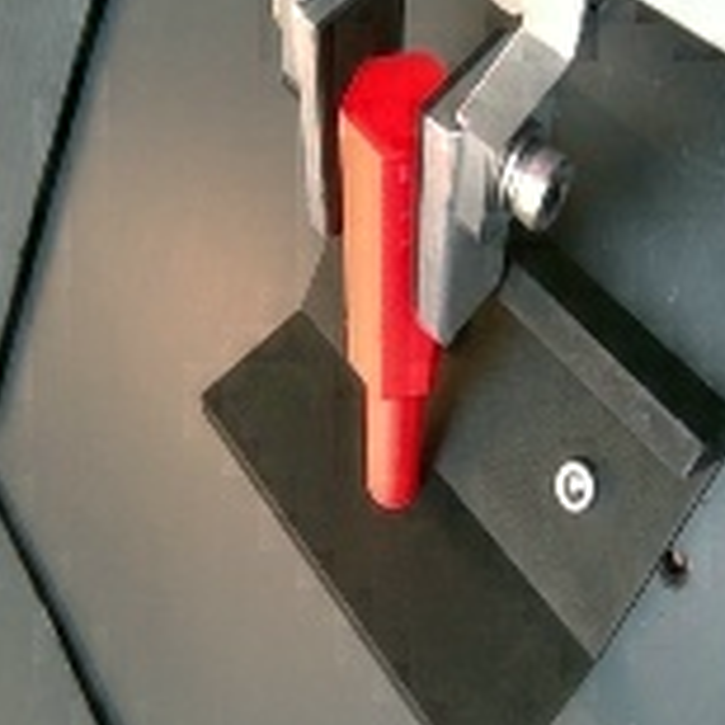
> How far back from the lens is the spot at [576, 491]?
The depth is 18.4cm.
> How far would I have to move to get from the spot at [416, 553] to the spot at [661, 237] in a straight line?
Looks like 8.7cm.
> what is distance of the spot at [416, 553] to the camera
Looks like 19.8cm.
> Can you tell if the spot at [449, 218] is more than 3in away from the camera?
yes
